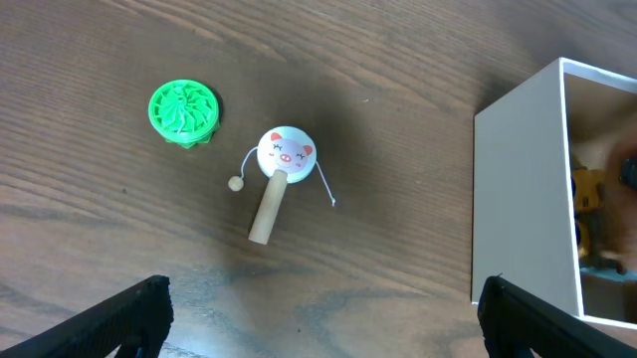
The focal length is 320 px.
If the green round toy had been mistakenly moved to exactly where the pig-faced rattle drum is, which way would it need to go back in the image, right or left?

left

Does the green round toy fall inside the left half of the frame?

yes

